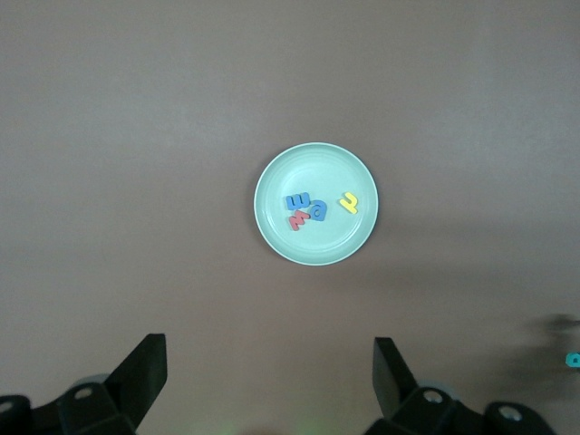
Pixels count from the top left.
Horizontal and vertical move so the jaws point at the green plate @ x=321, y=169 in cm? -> right by 5.6 cm, then up by 11.0 cm
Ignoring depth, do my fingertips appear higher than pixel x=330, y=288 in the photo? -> no
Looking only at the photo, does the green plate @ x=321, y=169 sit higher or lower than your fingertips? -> higher
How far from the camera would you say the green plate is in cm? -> about 57.8 cm
